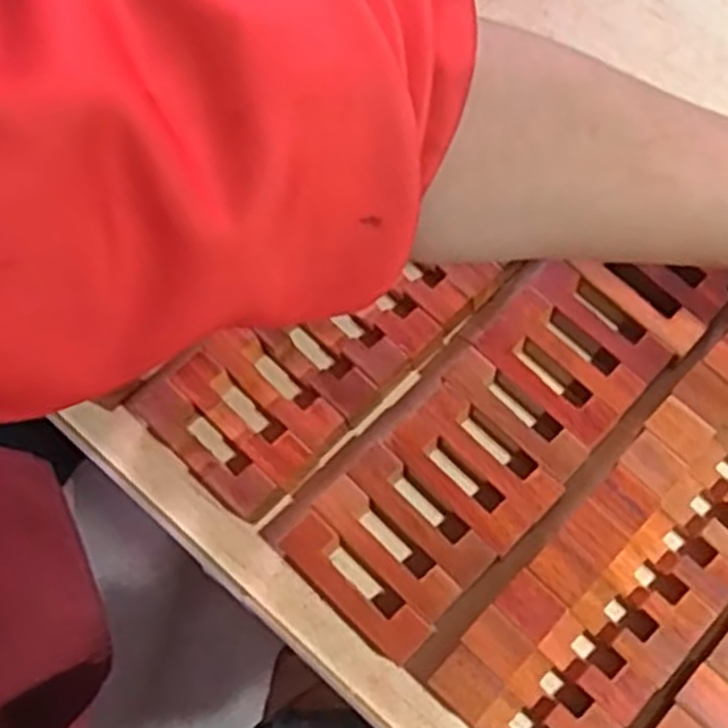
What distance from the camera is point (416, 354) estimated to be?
0.434 m

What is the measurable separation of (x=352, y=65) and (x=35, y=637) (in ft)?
1.432

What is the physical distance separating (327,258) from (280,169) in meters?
0.040

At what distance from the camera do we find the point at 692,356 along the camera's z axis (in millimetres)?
422

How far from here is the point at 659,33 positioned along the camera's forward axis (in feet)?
1.668

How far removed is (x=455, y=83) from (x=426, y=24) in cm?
1.9

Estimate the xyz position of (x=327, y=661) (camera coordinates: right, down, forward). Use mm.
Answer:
(-15, 141, 408)

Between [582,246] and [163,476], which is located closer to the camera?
[582,246]

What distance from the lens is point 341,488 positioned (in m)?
0.417

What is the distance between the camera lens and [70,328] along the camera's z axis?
24.3 cm

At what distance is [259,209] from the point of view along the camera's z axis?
234 millimetres

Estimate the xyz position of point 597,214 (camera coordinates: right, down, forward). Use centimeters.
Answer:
(7.9, -5.0, 28.3)

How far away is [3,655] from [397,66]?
44.1cm

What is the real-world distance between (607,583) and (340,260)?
21.9cm

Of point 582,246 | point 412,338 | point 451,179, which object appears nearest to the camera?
point 451,179

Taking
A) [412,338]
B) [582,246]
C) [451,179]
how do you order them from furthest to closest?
1. [412,338]
2. [582,246]
3. [451,179]

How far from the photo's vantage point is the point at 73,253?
0.217 meters

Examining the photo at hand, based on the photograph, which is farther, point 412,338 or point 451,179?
point 412,338

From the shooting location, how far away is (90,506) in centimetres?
108.9

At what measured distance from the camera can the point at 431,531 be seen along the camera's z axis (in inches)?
16.00

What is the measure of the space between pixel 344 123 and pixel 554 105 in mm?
71

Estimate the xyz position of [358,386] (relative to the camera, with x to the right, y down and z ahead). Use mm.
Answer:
(0, 12, 434)
